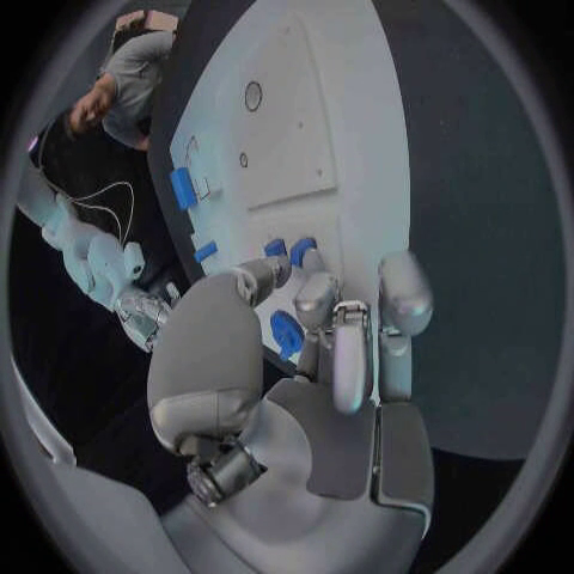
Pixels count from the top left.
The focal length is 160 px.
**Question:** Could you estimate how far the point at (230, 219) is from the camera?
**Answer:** I'd estimate 21.1cm.

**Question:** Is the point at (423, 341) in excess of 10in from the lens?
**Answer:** No

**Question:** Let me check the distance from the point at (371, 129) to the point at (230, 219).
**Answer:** 18.7cm

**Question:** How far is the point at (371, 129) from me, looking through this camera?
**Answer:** The point at (371, 129) sits about 7.8cm away.

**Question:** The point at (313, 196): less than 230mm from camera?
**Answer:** Yes

